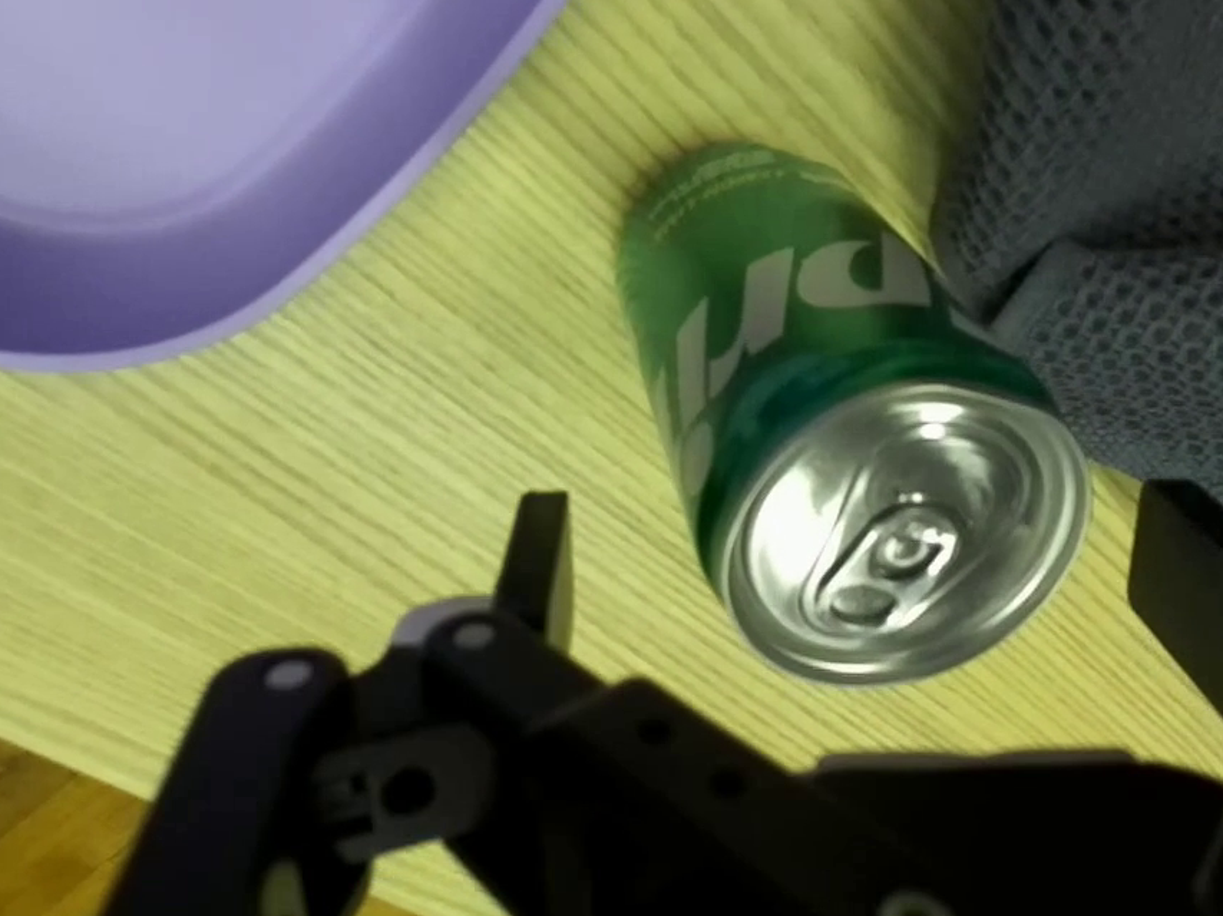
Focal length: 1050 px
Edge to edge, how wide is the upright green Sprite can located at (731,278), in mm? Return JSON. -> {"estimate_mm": 51}
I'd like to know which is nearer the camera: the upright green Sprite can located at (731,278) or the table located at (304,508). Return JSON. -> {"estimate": "upright green Sprite can"}
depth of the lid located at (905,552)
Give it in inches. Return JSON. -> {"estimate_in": 6.2}
